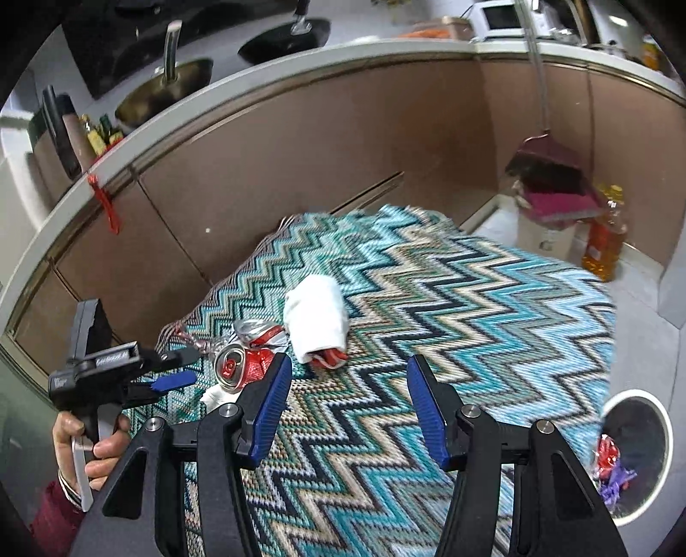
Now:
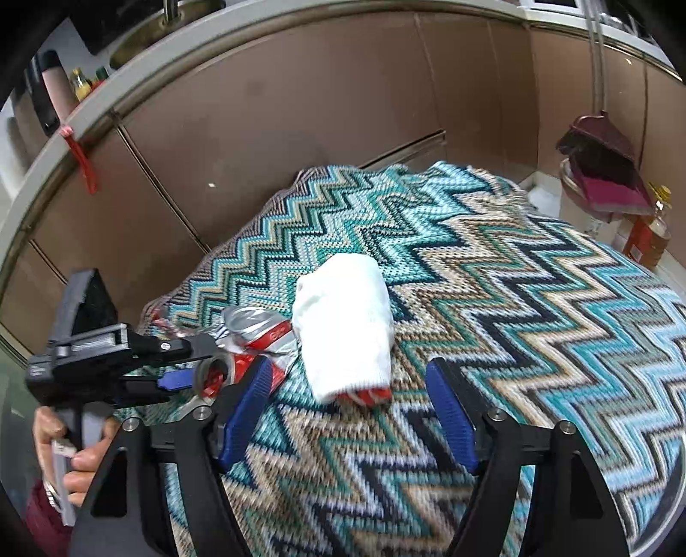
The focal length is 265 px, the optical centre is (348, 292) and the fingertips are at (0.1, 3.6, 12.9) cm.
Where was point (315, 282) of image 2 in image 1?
[296, 294]
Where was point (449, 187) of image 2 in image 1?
[391, 225]
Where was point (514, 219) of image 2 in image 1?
[436, 241]
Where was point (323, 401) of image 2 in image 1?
[304, 370]
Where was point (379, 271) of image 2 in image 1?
[338, 286]
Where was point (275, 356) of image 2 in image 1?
[272, 347]
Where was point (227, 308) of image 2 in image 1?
[235, 322]
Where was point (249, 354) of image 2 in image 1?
[255, 349]
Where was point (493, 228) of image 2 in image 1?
[420, 250]
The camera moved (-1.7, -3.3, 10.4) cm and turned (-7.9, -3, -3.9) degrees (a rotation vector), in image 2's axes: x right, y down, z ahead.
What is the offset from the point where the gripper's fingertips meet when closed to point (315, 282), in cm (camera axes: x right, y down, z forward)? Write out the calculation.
Same point in image 1: (296, 294)
Lens distortion: small
Without the rotation = (296, 294) rotated by (7.9, 3, 3.9) degrees = (311, 254)
Parallax in y = 254 - 282 = -28 px
Pixels from centre = 254 - 292 = -38 px
Depth = (focal length * move down - pixels from centre * move ahead) / parallax = (265 * (-3.3) - (-38) * 10.4) / (-28) = (-874.5 - (-395.2)) / (-28) = -479.3 / (-28) = 17.1 cm
Right of the camera = (x - centre x) * depth / focal length = (315 - 348) * 17.1 / 265 = -2.1 cm
Down from the camera = (y - centre y) * depth / focal length = (282 - 292) * 17.1 / 265 = -0.6 cm
Offset = (right, down, depth) - fingertips = (-2.1, -0.6, 17.1) - (0.1, 3.6, 12.9) = (-2.2, -4.2, 4.2) cm
Would closing now pinch that exact spot? no
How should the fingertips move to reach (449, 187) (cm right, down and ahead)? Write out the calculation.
Same point in image 1: (391, 225)
Lens distortion: too large to triangulate
Depth: about 25.1 cm
Right of the camera: about 10.7 cm
Down from the camera: about -11.1 cm
Offset = (right, down, depth) - fingertips = (10.7, -11.1, 25.1) - (0.1, 3.6, 12.9) = (10.6, -14.7, 12.2) cm
Would closing now pinch that exact spot? no
